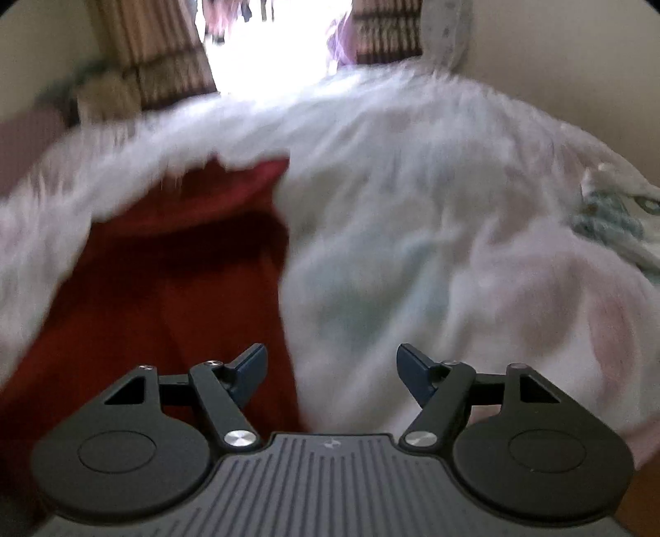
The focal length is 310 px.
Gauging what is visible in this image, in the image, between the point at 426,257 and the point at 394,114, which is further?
the point at 394,114

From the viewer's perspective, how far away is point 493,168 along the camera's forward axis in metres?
0.371

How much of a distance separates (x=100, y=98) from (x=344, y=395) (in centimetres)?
225.4

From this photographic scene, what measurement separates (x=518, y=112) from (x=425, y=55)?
1572 mm

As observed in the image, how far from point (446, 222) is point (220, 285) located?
246 mm

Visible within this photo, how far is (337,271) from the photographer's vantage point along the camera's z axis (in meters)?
0.274

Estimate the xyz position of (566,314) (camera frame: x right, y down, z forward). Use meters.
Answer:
(0.170, 0.027, 0.175)

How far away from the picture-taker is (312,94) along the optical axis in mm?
943

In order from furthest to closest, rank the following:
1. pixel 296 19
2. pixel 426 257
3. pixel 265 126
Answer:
1. pixel 296 19
2. pixel 265 126
3. pixel 426 257

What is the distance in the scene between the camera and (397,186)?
1.251 ft

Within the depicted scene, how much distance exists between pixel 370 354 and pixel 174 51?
7.298ft

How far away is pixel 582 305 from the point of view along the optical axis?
0.573 feet

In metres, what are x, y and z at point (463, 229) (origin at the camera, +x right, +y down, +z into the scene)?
(0.140, -0.051, 0.307)

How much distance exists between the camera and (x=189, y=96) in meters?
1.638

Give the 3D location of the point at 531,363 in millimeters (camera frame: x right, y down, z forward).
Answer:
(127, 55, 162)

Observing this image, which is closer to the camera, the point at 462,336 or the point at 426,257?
the point at 462,336

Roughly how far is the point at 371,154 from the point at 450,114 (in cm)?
29.4

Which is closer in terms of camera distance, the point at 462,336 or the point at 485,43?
the point at 462,336

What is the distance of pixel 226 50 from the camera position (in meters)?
2.127

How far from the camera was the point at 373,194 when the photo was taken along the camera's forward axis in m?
0.374

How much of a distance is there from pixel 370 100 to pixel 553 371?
0.834 metres

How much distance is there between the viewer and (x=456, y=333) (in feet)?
0.660

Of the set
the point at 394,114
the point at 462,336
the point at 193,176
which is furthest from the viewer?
the point at 394,114
